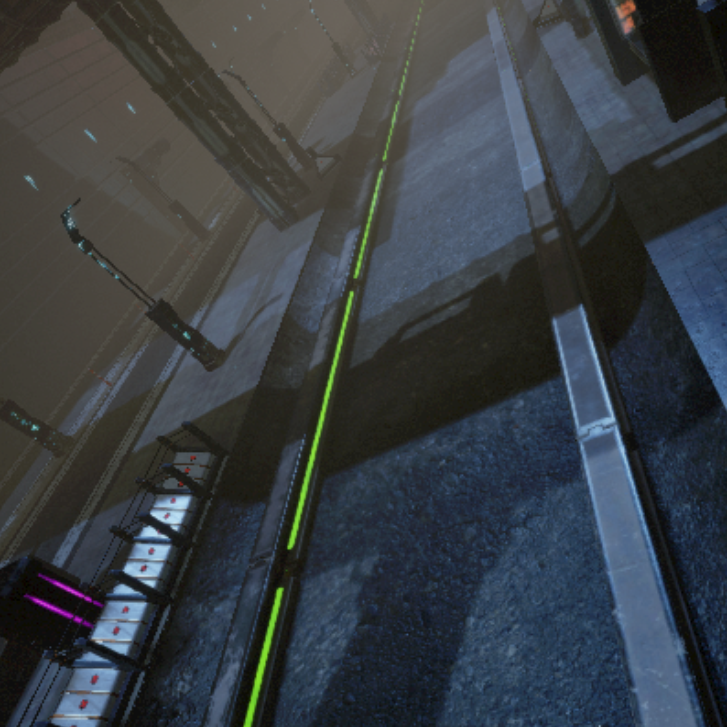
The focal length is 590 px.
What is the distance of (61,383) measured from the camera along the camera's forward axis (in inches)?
1149

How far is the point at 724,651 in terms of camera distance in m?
5.77

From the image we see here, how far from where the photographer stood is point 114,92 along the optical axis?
4106 centimetres

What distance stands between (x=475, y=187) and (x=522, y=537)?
13.4 meters

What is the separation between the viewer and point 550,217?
13.1m

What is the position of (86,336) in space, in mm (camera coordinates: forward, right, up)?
(31396, -13284, 1323)

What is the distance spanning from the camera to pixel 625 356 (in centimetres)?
953

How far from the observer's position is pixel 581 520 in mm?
8103

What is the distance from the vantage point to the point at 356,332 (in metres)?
17.1

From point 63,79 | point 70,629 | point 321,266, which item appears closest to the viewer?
point 70,629

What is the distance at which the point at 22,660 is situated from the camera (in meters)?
13.0

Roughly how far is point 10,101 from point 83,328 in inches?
508

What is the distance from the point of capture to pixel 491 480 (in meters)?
9.79

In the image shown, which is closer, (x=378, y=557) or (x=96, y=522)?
(x=378, y=557)

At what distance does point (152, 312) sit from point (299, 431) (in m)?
6.71

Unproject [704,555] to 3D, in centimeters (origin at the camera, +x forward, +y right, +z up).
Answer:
(649, 411, -232)

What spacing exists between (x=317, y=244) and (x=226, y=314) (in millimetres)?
4154

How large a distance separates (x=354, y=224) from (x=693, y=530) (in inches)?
666

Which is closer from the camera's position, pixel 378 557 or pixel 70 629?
pixel 378 557

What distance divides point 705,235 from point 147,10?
22.4 meters

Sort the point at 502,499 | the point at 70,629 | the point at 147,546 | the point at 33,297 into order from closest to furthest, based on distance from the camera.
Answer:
the point at 502,499
the point at 70,629
the point at 147,546
the point at 33,297

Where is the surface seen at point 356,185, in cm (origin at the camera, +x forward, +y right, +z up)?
(2631, -12, 782)
